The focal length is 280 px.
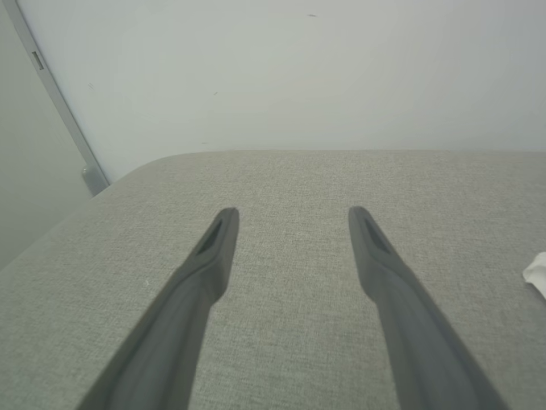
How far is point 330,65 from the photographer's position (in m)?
0.493

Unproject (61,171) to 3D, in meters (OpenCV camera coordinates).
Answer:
(-0.516, -0.082, 0.722)

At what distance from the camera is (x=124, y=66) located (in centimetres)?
61.2

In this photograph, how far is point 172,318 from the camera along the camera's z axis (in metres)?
0.068

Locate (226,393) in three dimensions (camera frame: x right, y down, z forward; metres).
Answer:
(-0.025, 0.101, 0.154)

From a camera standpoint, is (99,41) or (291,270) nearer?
(291,270)

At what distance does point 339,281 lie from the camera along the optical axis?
0.195m

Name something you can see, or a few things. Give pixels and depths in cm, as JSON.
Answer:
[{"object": "pale wall", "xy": [339, 68], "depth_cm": 49.1}, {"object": "metal strip", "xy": [62, 106], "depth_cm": 70.0}]

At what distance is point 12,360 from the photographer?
0.656 ft

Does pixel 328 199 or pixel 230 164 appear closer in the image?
pixel 328 199

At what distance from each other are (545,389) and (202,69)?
641mm

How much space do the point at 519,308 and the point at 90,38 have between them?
31.63 inches

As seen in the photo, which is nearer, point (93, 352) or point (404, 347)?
point (404, 347)

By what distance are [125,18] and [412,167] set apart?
60.1cm

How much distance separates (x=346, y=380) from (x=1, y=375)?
0.223 meters

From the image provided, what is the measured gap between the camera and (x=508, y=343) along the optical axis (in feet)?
0.459

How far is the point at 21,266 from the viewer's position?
0.975 ft

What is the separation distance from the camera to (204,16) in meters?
0.507
